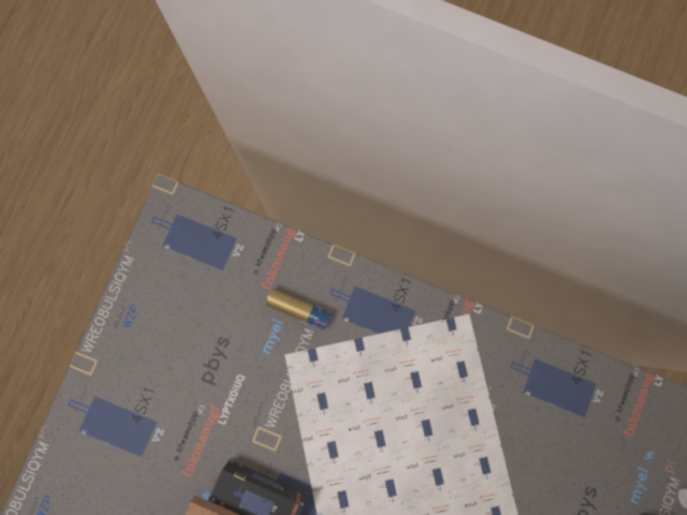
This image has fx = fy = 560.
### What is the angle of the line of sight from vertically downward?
7°

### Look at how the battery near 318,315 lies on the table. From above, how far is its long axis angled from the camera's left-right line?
23°

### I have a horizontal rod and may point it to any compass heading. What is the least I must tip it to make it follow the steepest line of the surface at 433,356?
0°

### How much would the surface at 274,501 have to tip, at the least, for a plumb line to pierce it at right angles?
0°

